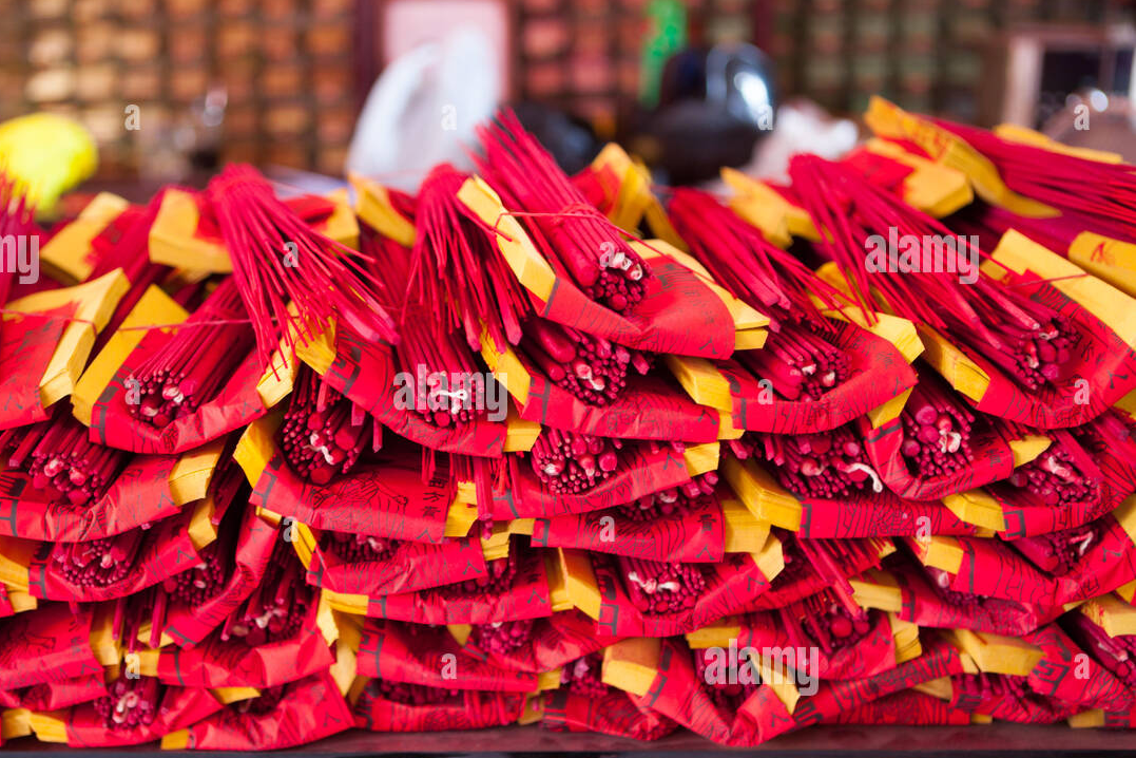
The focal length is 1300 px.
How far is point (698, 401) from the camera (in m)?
0.646
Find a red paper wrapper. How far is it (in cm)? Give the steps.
Position in the image: (767, 705)
Edges: (641, 705), (959, 669)
Apparent size = √((959 - 641)² + (705 - 669)²) = 320 px
True size ≈ 18.2 cm
Depth = focal length × true size / apparent size = 1300 × 18.2 / 320 = 73.9 cm
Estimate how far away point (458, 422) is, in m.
0.653
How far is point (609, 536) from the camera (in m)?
0.682
